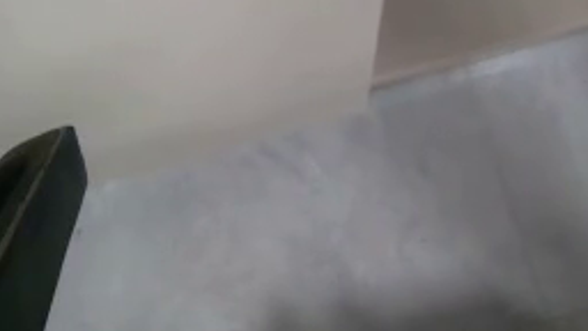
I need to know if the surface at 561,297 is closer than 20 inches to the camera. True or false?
false
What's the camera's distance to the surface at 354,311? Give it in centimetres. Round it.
~72 centimetres
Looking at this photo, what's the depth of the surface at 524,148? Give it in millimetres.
~758 millimetres
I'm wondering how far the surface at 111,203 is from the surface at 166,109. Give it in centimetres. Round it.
~25 centimetres
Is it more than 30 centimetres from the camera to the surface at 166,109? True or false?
true
